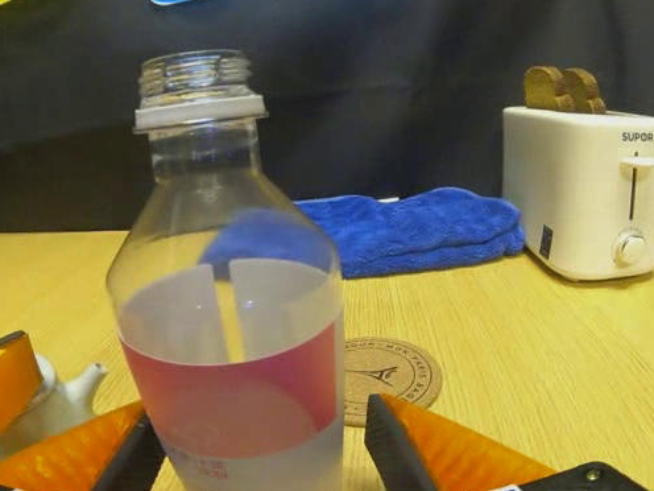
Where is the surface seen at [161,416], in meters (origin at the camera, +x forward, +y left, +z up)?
(0.088, 0.038, -0.048)

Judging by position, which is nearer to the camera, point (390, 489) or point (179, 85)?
point (179, 85)

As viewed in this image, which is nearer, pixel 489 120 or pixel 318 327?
pixel 318 327

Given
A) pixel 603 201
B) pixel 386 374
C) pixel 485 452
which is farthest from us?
pixel 603 201

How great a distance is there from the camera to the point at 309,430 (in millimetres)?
92

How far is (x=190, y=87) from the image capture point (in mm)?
75

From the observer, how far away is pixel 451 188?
18.25 inches

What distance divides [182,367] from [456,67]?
47.0 centimetres

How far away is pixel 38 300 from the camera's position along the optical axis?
0.33 meters

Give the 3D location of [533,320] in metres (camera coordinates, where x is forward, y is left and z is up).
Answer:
(0.255, -0.141, -0.057)

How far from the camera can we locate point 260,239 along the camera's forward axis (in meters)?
0.08

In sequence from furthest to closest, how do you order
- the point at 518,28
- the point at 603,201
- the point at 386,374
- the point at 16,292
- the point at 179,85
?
1. the point at 518,28
2. the point at 16,292
3. the point at 603,201
4. the point at 386,374
5. the point at 179,85

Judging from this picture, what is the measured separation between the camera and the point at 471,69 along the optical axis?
0.43 meters

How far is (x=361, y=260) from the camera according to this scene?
0.34 m

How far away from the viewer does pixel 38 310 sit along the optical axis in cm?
30.8

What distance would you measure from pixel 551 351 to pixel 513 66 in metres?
0.38

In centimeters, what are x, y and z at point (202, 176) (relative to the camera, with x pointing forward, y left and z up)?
(8.1, 2.5, 1.6)

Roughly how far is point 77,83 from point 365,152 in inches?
15.68

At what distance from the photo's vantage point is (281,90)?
451mm

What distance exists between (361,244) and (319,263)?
0.27 m

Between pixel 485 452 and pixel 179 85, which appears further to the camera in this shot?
pixel 485 452

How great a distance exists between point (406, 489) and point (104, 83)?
56.7 cm

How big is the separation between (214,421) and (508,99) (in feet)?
1.61
